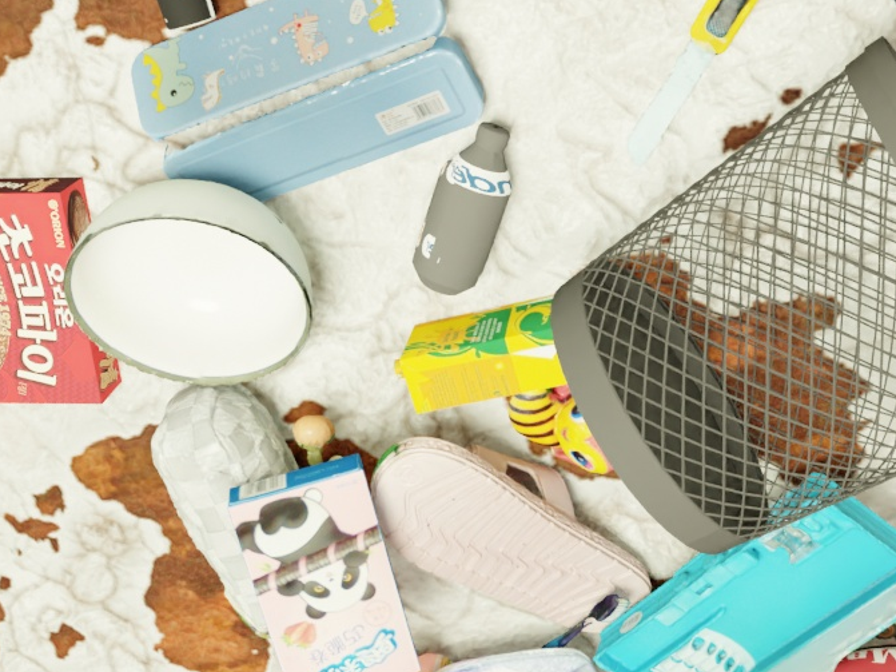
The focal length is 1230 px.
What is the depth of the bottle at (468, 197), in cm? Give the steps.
Edge pixels: (496, 123), (436, 291)
Actual span across the line of sight ≈ 11.3 cm
Span in pixels = √((496 - 436)² + (291 - 123)²) = 178 px
Distance = focal length · actual span / span in pixels = 1230 · 11.3 / 178 = 78.1 cm
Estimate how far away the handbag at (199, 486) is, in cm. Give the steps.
Edge pixels: (162, 418), (266, 633)
Actual span across the line of sight ≈ 16.4 cm
Span in pixels = √((266 - 162)² + (633 - 418)²) = 239 px
Distance = focal length · actual span / span in pixels = 1230 · 16.4 / 239 = 84.4 cm
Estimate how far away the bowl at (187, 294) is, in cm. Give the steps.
Edge pixels: (64, 283), (310, 283)
Actual span across the line of sight ≈ 15.7 cm
Span in pixels = 310 - 64 = 246 px
Distance = focal length · actual span / span in pixels = 1230 · 15.7 / 246 = 78.5 cm
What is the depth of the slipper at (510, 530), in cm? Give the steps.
Edge pixels: (371, 479), (649, 583)
Actual span across the line of sight ≈ 20.9 cm
Span in pixels = √((649 - 371)² + (583 - 479)²) = 297 px
Distance = focal length · actual span / span in pixels = 1230 · 20.9 / 297 = 86.6 cm
